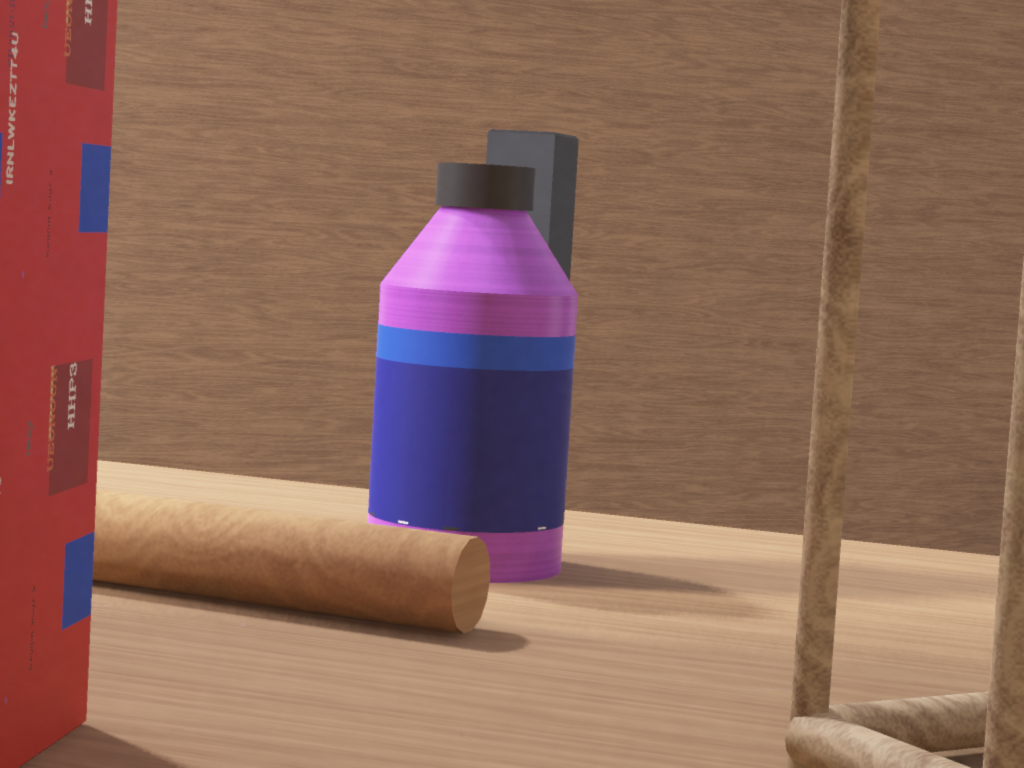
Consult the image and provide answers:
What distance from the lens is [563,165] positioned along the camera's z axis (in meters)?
2.745

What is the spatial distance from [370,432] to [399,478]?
3496 millimetres

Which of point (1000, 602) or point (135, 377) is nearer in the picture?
point (1000, 602)

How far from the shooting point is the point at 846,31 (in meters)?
0.397

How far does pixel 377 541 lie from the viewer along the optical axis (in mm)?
526

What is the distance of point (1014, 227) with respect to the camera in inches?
179.94

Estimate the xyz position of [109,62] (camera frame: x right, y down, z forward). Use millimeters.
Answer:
(-79, -63, 402)

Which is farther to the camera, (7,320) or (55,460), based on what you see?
(55,460)

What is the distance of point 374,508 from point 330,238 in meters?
3.437

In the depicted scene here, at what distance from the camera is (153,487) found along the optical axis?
29.83 inches

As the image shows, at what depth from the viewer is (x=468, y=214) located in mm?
609

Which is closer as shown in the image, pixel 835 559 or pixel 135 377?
pixel 835 559

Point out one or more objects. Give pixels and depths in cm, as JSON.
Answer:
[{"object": "bottle", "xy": [477, 376], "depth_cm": 59.6}]

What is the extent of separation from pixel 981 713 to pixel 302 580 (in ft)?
0.607

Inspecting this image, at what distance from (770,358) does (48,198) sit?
4.066m

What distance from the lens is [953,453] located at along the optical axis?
180.04 inches

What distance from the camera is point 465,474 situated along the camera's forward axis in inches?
23.57

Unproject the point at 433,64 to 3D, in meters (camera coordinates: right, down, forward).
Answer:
(-0.156, -0.636, 4.063)
